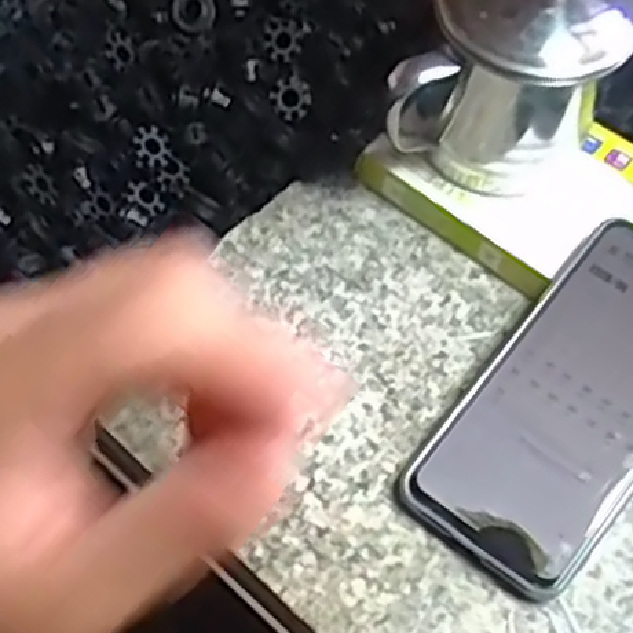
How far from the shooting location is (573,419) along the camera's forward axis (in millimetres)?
393

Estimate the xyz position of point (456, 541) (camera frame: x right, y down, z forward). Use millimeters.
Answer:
(54, 88, 377)

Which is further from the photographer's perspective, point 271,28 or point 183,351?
point 271,28

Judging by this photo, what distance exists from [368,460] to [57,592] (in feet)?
0.752

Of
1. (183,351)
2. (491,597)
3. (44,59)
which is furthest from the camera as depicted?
(44,59)

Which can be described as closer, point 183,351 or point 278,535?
point 183,351

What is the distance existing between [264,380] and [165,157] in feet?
0.929

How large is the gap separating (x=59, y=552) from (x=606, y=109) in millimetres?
385

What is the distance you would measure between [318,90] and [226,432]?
1.012 ft

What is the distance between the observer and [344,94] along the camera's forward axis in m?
0.469

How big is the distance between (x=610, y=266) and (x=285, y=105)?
164mm

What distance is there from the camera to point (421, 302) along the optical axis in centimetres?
44.4

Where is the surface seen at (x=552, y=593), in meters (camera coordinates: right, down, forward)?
(0.090, 0.106, 0.369)

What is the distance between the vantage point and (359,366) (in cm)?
42.4

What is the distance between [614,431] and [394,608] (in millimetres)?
113

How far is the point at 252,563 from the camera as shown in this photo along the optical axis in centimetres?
37.2

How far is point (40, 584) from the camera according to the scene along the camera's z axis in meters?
0.181

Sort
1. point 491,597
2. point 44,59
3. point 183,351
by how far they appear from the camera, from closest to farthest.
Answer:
point 183,351 → point 491,597 → point 44,59

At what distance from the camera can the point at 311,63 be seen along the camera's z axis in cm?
46.9

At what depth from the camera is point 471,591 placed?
37.4 centimetres

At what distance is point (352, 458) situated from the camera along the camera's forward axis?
40.0 centimetres

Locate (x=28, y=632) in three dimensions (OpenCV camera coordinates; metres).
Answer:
(-0.055, 0.060, 0.182)

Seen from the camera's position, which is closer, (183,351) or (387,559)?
(183,351)
